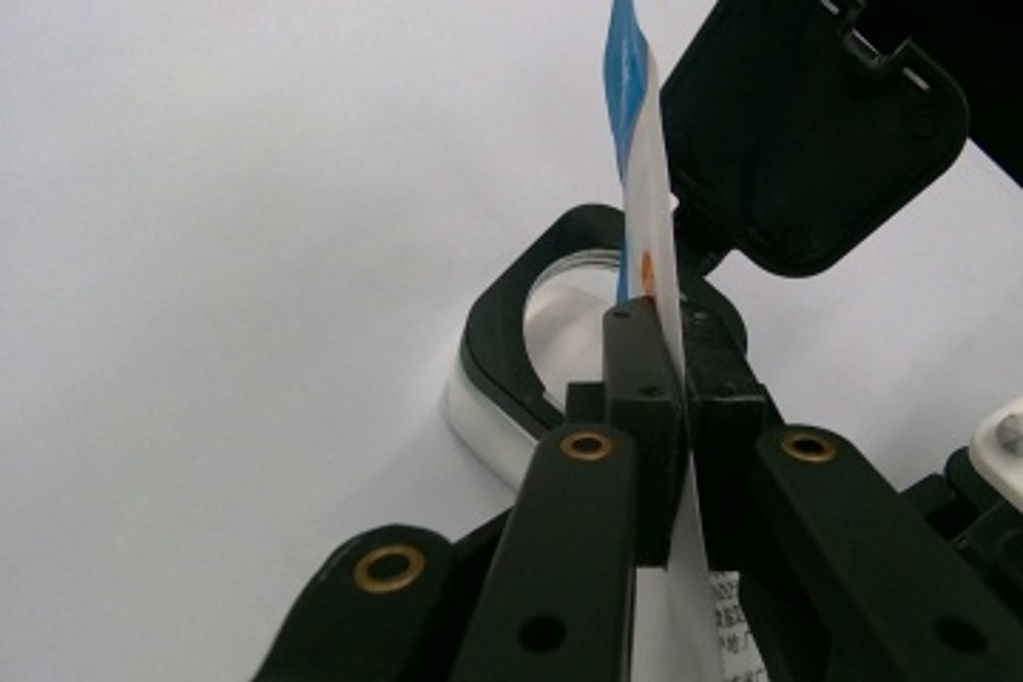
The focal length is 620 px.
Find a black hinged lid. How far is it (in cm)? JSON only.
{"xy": [816, 126], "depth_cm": 16.6}
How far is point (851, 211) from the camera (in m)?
0.173
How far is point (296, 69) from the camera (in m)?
0.276
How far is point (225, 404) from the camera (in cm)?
21.7
